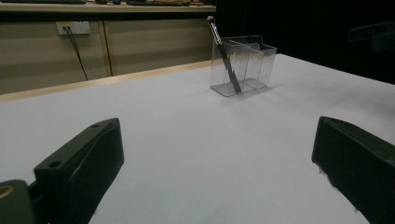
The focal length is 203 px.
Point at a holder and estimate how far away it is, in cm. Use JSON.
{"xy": [242, 66], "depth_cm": 38.1}
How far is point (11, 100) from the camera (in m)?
0.386
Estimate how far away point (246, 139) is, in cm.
28.6
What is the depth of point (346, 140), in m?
0.073
